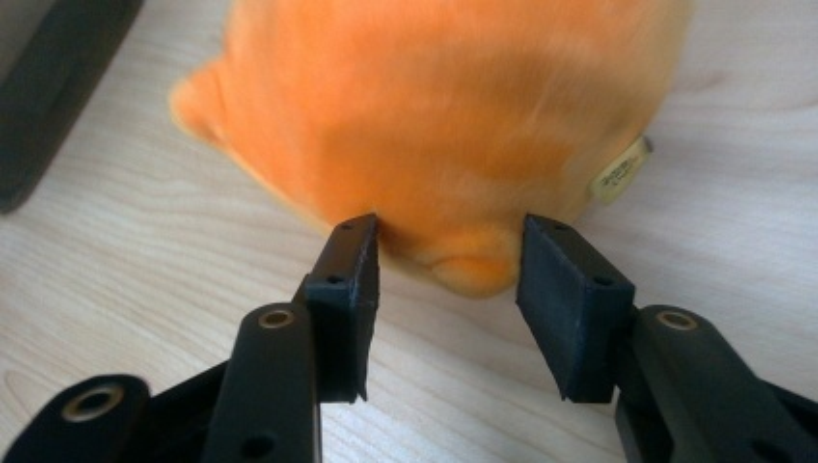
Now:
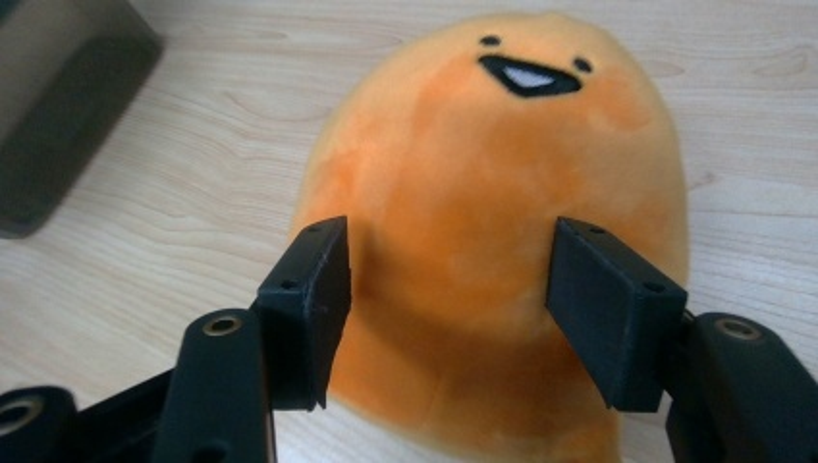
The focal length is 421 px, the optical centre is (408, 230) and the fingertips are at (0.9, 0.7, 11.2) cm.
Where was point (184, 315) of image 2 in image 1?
[175, 292]
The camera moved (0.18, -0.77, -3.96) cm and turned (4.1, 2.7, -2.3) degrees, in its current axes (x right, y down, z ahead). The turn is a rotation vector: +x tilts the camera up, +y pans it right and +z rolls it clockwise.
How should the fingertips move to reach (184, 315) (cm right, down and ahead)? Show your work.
Match in image 1: (175, 292)
Lens distortion: small
Without the rotation = (175, 292) rotated by (-4.1, -2.7, 2.3) degrees = (142, 315)
Parallax in x = 142 − 184 = -42 px
Pixels from centre = 142 − 408 = -266 px
Depth = (focal length × move right − pixels from centre × move ahead) ÷ parallax = (421 × 0.18 − (-266) × (-3.96)) ÷ (-42) = (75.78 − 1053.36) ÷ (-42) = -977.58 ÷ (-42) = 23.3 cm
Right of the camera ≈ -12.6 cm
Down from the camera ≈ 4.7 cm
From the fingertips = (right, down, depth) − fingertips = (-12.6, 4.7, 23.3) − (0.9, 0.7, 11.2) = (-13.5, 4.0, 12.1) cm
Would closing now pinch that exact spot? no
